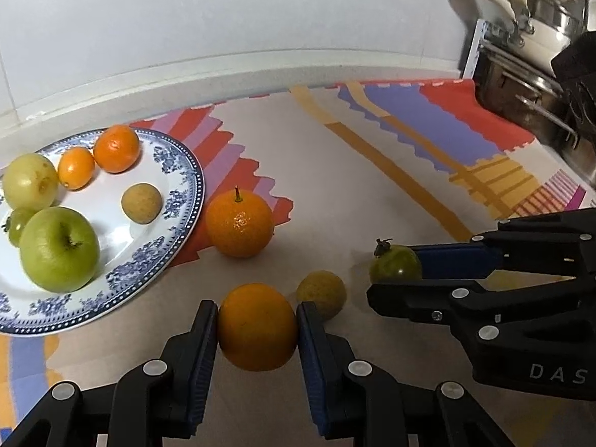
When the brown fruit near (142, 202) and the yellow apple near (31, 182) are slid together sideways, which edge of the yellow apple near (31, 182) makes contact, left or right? right
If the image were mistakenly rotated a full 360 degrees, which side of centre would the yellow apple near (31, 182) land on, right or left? left
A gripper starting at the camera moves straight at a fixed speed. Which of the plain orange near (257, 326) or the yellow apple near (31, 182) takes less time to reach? the plain orange
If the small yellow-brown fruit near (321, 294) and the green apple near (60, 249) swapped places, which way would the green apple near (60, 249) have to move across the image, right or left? right
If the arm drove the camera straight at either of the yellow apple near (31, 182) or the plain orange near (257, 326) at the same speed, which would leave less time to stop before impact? the plain orange
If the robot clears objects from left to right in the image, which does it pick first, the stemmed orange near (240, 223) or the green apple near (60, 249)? the green apple
